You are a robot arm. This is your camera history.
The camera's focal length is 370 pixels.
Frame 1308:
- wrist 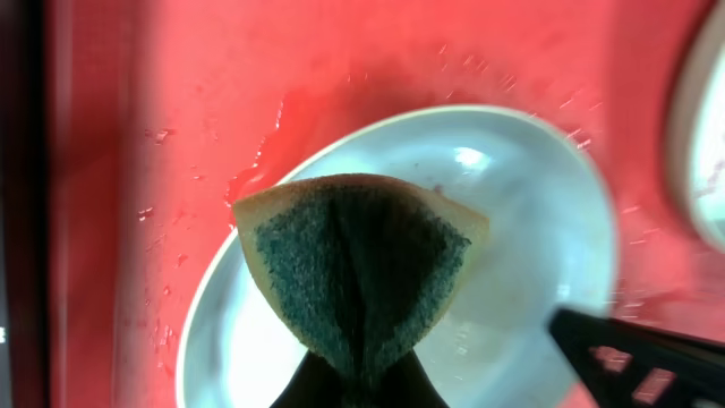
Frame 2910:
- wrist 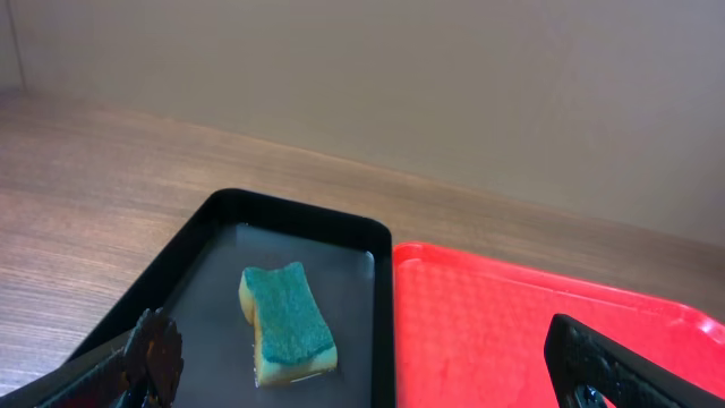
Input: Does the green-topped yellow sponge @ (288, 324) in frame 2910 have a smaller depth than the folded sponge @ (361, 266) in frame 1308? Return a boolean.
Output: false
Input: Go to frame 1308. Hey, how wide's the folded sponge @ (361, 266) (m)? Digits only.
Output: 0.044
